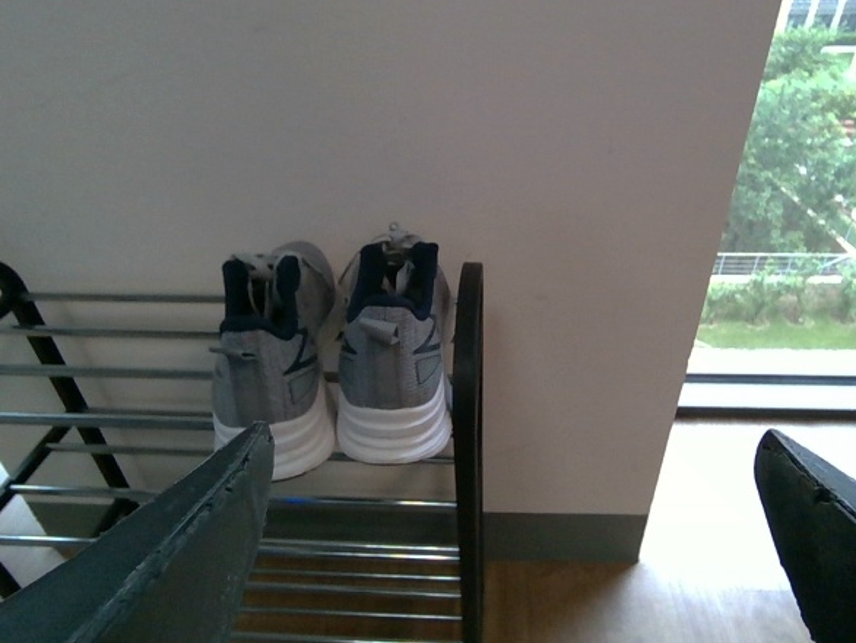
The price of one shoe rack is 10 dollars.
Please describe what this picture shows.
The picture shows a pair of grey sneakers with white soles on a metal rack against a plain wall, with a window to the right and dark gripper fingers at the lower edges.
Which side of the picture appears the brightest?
The right side appears the brightest, where daylight enters through the window.
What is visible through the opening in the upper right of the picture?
Green trees and other vegetation are visible outside the window.
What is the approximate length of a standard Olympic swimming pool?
A standard Olympic swimming pool is 50 metres long.
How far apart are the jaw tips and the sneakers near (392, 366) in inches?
Approx. 10.7in.
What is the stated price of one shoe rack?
The stated price of one shoe rack is 10 dollars.
